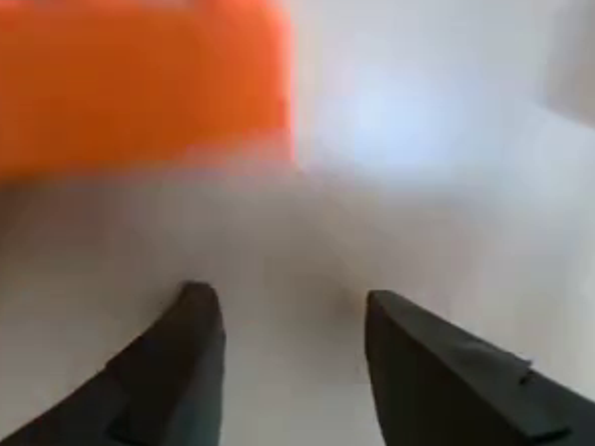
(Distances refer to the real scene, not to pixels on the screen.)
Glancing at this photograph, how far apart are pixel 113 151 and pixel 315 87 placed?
4.1cm

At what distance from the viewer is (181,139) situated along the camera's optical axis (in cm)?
7.7

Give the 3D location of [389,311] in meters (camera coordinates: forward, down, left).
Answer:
(0.097, 0.013, -0.013)

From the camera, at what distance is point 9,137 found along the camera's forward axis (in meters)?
0.074

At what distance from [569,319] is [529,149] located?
3.2 centimetres

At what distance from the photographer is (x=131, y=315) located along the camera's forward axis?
105mm

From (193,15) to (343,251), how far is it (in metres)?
0.051

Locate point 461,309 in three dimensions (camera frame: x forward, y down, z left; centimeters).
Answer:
(11.7, 1.5, -2.8)

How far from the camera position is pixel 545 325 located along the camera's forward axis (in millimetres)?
121

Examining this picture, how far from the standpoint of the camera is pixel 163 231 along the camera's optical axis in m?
0.104

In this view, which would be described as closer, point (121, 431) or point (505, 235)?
point (121, 431)

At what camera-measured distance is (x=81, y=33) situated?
7.2 cm

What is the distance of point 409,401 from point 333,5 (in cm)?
6.1

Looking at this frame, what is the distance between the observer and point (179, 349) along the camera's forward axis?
8.0cm

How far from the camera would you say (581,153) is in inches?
4.60

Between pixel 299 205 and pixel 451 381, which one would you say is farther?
pixel 299 205

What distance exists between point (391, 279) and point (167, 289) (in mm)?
38

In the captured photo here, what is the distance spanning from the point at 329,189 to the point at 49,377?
0.056 meters

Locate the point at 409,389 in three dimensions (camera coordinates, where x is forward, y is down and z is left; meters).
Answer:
(0.087, 0.022, -0.014)

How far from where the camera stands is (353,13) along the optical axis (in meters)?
0.105

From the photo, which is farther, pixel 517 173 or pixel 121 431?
pixel 517 173
